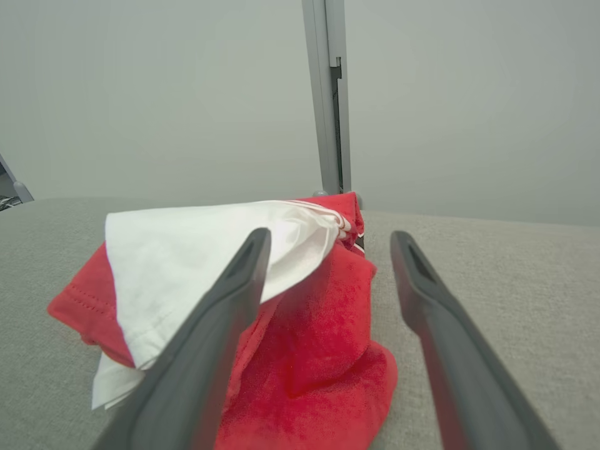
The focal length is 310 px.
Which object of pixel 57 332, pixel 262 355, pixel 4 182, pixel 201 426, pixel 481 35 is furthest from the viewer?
pixel 4 182

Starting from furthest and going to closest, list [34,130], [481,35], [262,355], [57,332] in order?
[34,130] > [481,35] > [57,332] > [262,355]

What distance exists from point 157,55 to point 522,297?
0.728m

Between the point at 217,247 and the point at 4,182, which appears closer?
the point at 217,247

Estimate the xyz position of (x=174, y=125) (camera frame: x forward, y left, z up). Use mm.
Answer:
(703, 276, 222)

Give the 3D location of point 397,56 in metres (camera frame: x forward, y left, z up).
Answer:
(0.483, -0.160, 0.278)

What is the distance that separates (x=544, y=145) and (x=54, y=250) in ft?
2.332

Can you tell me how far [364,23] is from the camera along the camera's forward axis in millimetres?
477

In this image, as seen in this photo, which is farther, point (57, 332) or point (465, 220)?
point (465, 220)

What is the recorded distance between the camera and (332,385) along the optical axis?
15.5 cm

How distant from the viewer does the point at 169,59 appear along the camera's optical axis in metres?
0.624

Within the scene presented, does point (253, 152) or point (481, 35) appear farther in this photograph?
point (253, 152)

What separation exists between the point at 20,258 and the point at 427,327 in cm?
45.0

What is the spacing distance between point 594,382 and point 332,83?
21.55 inches

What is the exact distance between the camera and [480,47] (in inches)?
17.03

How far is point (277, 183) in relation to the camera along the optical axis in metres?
0.693

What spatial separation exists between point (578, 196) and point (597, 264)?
0.355 meters

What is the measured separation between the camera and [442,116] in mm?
503

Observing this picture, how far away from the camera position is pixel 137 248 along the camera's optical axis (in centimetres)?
16.6

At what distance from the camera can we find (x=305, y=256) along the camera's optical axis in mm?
144

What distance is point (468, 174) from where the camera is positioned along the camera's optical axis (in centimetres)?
53.7

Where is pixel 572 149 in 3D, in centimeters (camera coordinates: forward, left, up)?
(45.0, -44.9, 12.6)

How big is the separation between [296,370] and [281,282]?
0.052 meters
